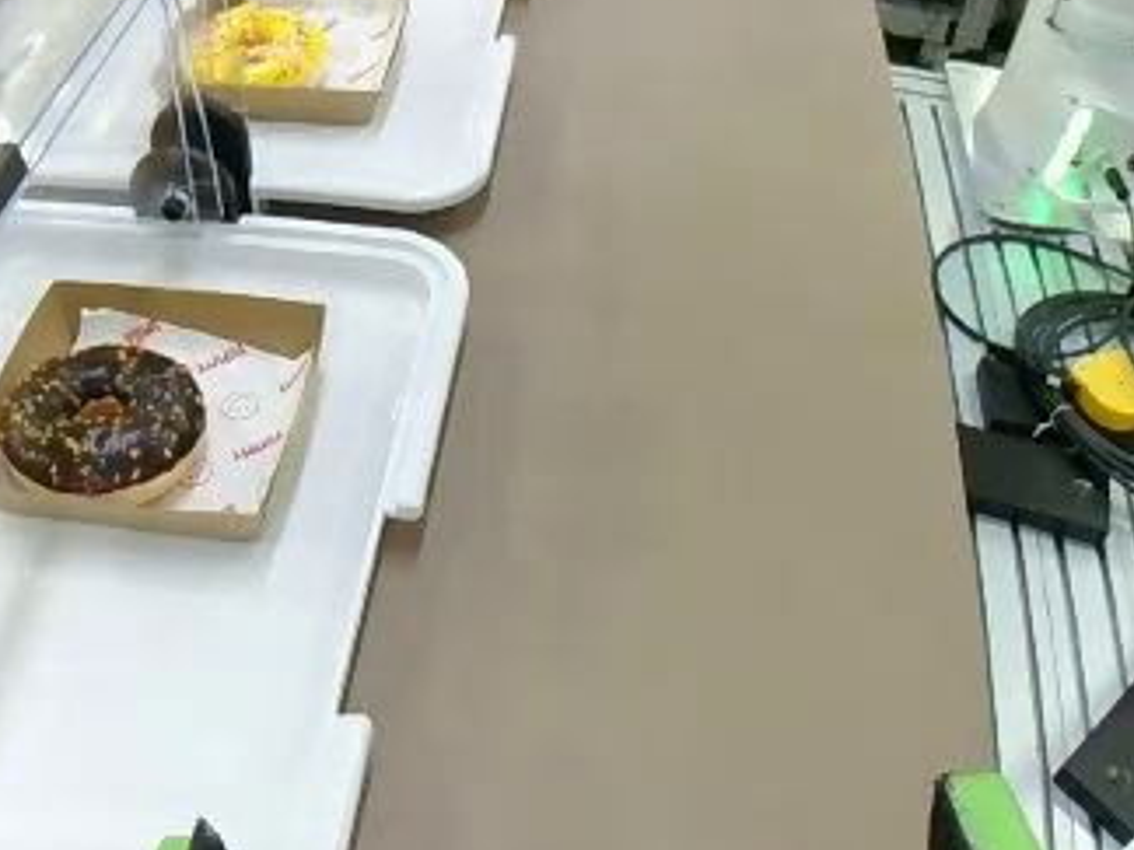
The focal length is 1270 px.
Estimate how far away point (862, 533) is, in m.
0.56
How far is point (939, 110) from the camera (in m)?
1.05
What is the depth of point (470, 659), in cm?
51.1
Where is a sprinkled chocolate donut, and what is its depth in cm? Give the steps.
Pixel: (103, 421)
Edge pixels: (6, 412), (205, 427)
Span in the image = sqrt((205 - 6)**2 + (427 - 412)**2) = 200 px
Actual span ~ 9.1 cm
Depth = focal length * actual span / span in the image = 1270 * 9.1 / 200 = 57.8 cm
